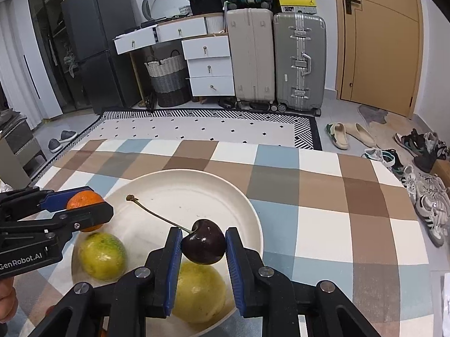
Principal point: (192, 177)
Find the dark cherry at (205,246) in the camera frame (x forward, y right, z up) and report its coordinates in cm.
(11.2, 0.1, -3.4)
